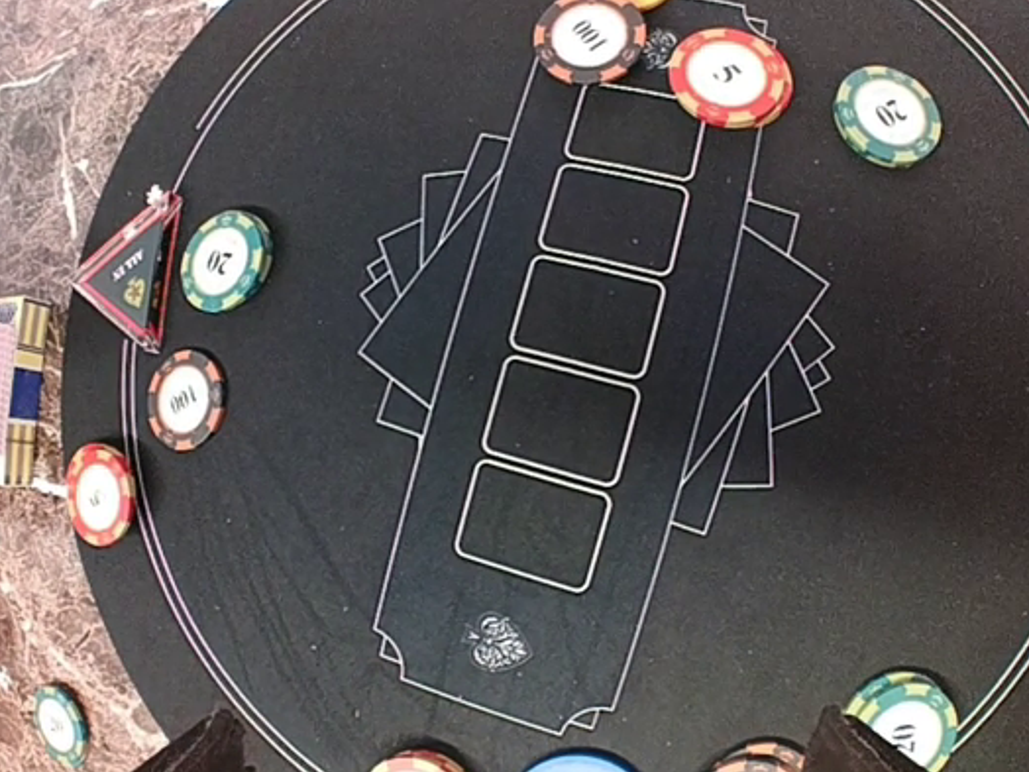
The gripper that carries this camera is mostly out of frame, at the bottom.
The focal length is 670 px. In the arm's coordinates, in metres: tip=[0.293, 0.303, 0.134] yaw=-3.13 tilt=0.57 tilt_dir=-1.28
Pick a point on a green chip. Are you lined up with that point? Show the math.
Green chip: pixel (886, 112)
Going straight down, the gripper lands at: (593, 620)
Offset right in the picture ≈ 0.110 m
Offset up in the picture ≈ 0.170 m
Picture right, in the arm's axes = (cos(yaw), sin(yaw)) = (cos(-3.13), sin(-3.13)) = (-1.000, -0.012)
Picture up, in the arm's axes = (-sin(yaw), cos(yaw)) = (0.012, -1.000)
Move = offset right · picture right + offset up · picture up = 0.110 · (-1.000, -0.012) + 0.170 · (0.012, -1.000) = (-0.108, -0.171) m
Target = tip + move = (0.293, 0.303) + (-0.108, -0.171) = (0.185, 0.132) m
Length of the move = √((-0.108)² + (-0.171)²) = 0.202 m
Lined up (within 0.02 m)? 0.202 ≥ 0.02, so no
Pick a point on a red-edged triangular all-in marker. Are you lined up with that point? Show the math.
Red-edged triangular all-in marker: pixel (122, 279)
Going straight down, the gripper lands at: (593, 620)
Offset right in the picture ≈ -0.200 m
Offset up in the picture ≈ 0.130 m
Picture right, in the arm's axes = (cos(yaw), sin(yaw)) = (cos(-3.13), sin(-3.13)) = (-1.000, -0.012)
Picture up, in the arm's axes = (-sin(yaw), cos(yaw)) = (0.012, -1.000)
Move = offset right · picture right + offset up · picture up = -0.200 · (-1.000, -0.012) + 0.130 · (0.012, -1.000) = (0.202, -0.128) m
Target = tip + move = (0.293, 0.303) + (0.202, -0.128) = (0.495, 0.175) m
Length of the move = √(0.202² + (-0.128)²) = 0.239 m
Lined up (within 0.02 m)? 0.239 ≥ 0.02, so no
